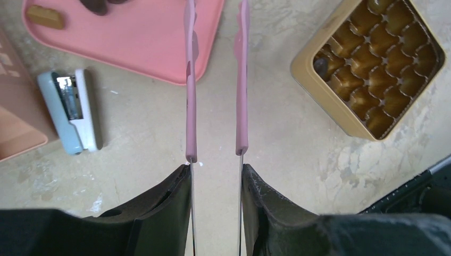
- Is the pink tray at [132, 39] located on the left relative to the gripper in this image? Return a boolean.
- True
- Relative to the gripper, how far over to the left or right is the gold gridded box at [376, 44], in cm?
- 23.0 centimetres to the right.
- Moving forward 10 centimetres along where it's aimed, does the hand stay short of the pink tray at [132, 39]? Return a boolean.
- True
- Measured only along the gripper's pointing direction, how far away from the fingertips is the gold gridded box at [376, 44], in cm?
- About 24.2 centimetres.
